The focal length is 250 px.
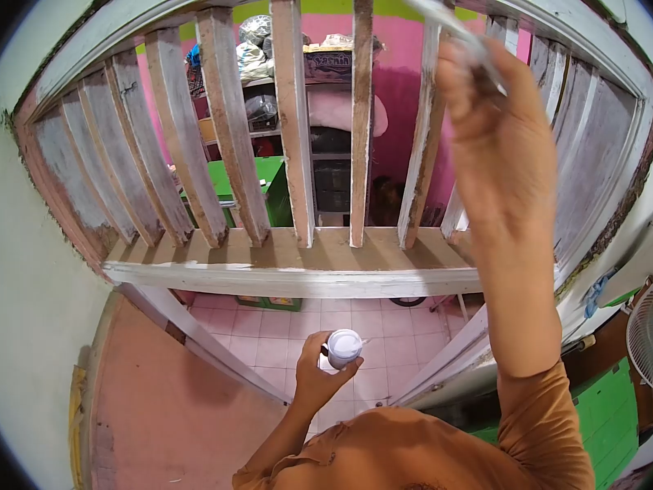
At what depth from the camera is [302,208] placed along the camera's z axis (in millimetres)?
282

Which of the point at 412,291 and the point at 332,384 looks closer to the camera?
the point at 412,291

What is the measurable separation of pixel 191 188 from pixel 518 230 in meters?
0.313

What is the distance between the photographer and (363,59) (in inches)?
6.42

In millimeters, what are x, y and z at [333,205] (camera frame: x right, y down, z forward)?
(48, -273, 1747)

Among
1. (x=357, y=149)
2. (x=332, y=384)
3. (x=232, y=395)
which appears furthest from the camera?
(x=232, y=395)

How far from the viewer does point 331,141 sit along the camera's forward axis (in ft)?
4.373

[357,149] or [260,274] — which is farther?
[260,274]

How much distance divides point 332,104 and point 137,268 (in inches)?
50.27

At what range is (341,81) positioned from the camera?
1.168 meters

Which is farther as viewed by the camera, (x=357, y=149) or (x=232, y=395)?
(x=232, y=395)

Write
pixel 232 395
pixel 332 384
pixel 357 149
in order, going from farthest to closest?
pixel 232 395 > pixel 332 384 > pixel 357 149

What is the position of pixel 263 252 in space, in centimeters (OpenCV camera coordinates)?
(-8.4, 1.1, 33.0)

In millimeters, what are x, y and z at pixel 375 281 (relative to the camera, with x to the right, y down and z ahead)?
(59, 44, 300)

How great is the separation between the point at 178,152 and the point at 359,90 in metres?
0.197

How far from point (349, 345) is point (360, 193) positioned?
25.8 centimetres

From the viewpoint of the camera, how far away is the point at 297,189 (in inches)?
10.30

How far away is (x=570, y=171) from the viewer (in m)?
0.228

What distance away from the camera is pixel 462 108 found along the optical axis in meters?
0.126

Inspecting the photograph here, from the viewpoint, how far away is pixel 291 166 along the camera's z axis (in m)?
0.245

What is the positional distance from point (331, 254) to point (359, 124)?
16.8 centimetres

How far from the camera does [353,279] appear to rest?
0.301 m

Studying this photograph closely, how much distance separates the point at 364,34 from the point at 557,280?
1.490 ft
